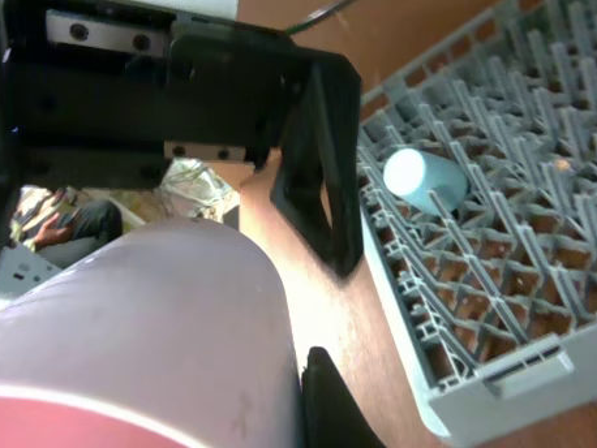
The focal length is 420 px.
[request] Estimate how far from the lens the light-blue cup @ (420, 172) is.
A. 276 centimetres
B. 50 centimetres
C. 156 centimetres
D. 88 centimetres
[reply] B
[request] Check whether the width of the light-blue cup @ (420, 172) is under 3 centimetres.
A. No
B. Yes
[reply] A
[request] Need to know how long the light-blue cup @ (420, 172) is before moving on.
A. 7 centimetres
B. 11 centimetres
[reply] B
